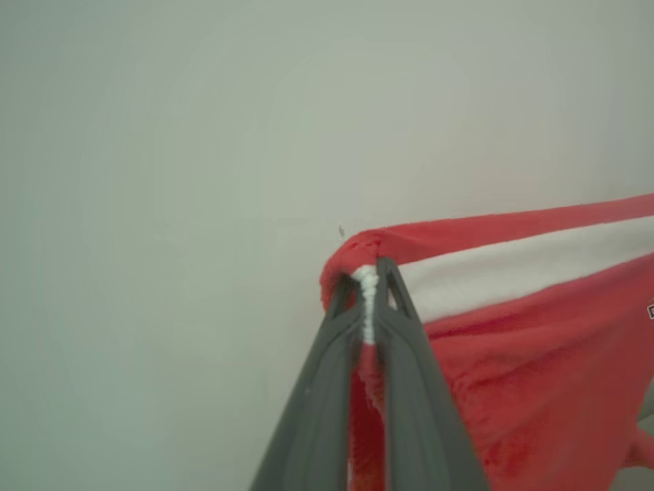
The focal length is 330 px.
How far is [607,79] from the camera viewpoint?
29.5 centimetres

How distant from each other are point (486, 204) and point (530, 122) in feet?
0.282

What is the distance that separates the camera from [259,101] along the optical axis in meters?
0.242

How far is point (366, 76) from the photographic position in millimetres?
252

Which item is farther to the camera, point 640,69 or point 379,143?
point 640,69

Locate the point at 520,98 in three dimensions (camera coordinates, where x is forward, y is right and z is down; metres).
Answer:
(0.281, 0.175, -0.134)

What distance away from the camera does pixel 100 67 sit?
0.221 metres

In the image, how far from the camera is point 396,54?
0.827 feet

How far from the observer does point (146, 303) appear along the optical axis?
255 millimetres

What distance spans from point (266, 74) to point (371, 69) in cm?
7.9

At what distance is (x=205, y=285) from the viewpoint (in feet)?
0.853

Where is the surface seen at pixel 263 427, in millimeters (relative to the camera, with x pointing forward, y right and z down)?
(301, -58, 169)

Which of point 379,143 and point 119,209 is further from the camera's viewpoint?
point 379,143

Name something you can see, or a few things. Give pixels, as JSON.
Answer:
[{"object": "garment", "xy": [541, 354]}]

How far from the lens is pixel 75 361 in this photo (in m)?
0.253

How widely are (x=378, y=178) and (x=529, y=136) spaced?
6.17 inches

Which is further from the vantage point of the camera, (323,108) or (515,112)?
(515,112)

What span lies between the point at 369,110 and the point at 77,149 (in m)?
0.202
